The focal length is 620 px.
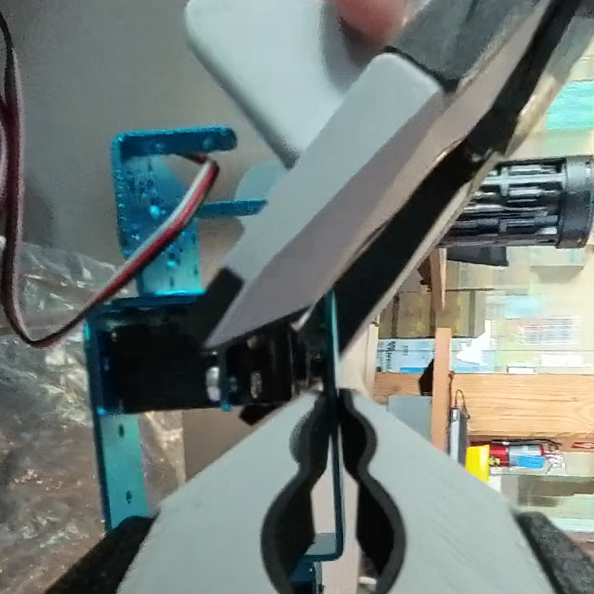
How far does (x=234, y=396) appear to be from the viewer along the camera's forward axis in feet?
0.45

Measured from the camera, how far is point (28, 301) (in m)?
0.17

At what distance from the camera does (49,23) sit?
7.46 inches

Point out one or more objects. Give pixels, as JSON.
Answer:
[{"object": "blue link plate", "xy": [334, 487]}]

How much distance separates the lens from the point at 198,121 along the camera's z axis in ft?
0.91

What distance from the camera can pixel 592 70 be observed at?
5105 millimetres

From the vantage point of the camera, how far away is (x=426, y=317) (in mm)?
4496

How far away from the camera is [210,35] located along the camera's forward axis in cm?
14.3

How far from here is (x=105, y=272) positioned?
201 millimetres
